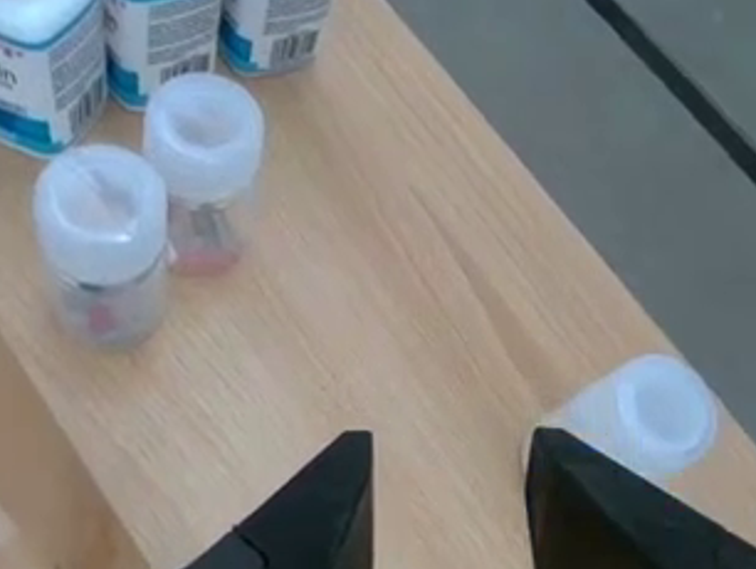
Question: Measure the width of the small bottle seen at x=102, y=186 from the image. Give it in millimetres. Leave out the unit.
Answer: 31

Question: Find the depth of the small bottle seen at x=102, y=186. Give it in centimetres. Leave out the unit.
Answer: 20

